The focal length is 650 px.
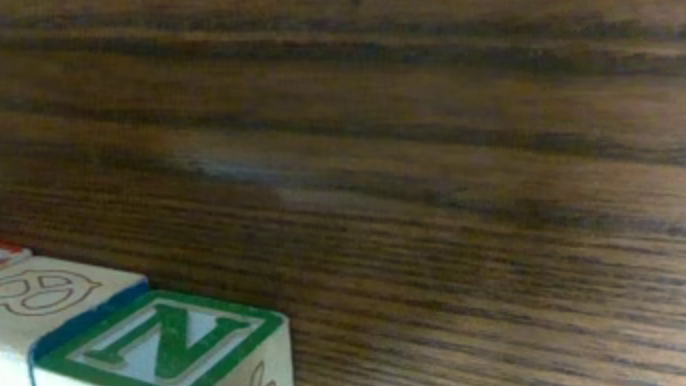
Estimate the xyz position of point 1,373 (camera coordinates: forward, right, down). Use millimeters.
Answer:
(95, -53, 28)

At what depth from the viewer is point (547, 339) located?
91mm

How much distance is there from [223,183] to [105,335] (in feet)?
0.102

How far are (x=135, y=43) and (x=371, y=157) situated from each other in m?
0.044

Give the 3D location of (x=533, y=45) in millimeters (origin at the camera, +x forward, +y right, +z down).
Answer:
(82, 23, -18)

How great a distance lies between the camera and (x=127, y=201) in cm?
11.5

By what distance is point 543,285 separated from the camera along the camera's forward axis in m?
0.089

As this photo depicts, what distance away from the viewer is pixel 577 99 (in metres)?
0.082

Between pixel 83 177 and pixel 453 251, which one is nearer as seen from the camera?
pixel 453 251

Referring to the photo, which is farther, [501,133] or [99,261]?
[99,261]

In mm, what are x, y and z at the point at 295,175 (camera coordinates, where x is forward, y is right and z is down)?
(100, -8, -3)

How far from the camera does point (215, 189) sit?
10.6 cm

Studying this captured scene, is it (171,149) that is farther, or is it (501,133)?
(171,149)

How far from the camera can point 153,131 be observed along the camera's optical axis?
0.355 feet

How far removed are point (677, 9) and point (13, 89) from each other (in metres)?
0.108

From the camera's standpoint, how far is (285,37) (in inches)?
3.70

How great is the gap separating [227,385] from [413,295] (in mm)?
30

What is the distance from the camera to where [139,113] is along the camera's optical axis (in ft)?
0.355

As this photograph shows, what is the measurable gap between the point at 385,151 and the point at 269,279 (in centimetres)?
3.0

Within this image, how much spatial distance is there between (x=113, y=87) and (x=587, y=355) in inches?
3.33

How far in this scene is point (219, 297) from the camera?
0.113m
